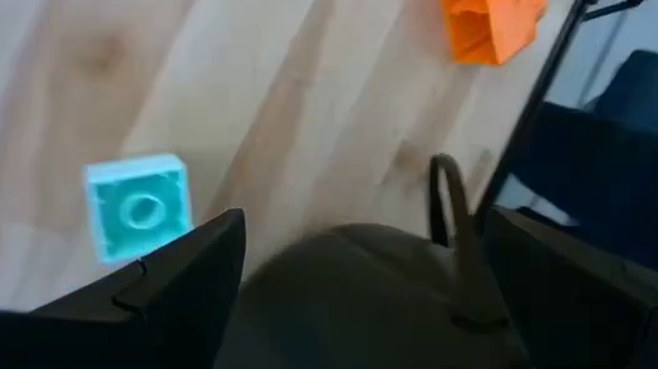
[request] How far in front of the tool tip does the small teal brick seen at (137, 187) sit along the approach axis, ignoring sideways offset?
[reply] I'd say 1.4 inches.
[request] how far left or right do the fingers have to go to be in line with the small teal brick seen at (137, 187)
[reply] Roughly 3.1 inches left.
